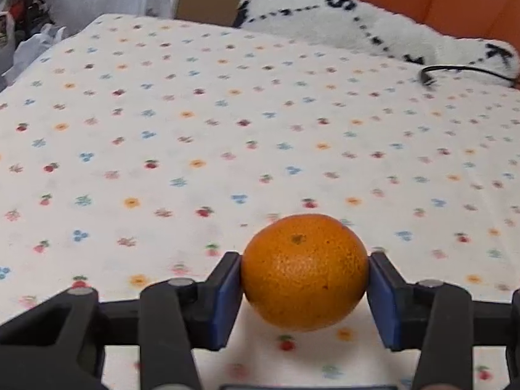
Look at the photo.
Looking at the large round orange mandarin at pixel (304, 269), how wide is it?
39 millimeters
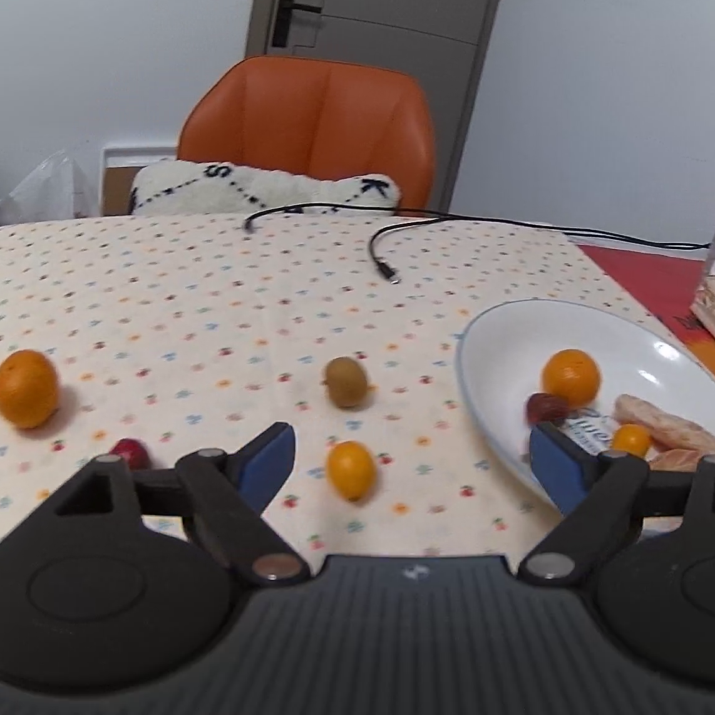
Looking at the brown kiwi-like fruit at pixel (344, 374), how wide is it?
23 millimeters
